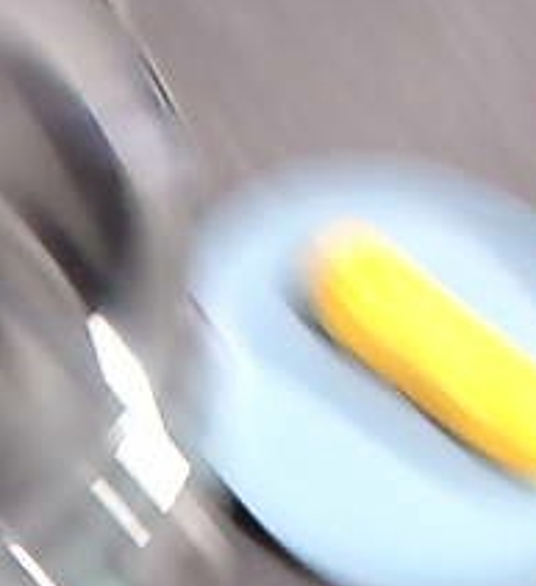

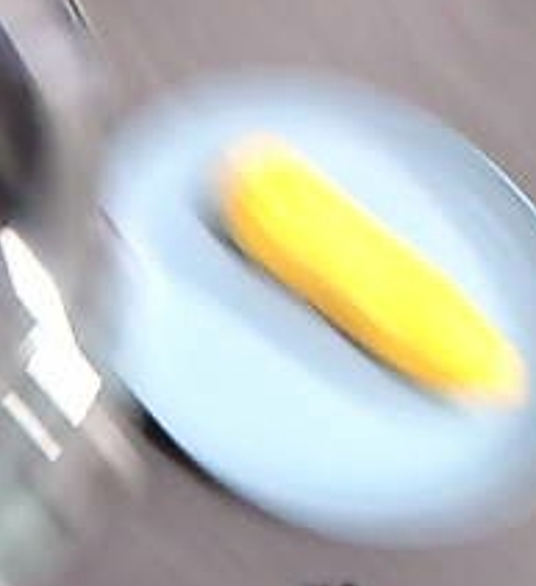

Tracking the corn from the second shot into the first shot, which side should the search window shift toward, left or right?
right

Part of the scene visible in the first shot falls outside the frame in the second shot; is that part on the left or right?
left

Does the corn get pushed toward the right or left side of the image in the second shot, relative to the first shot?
left

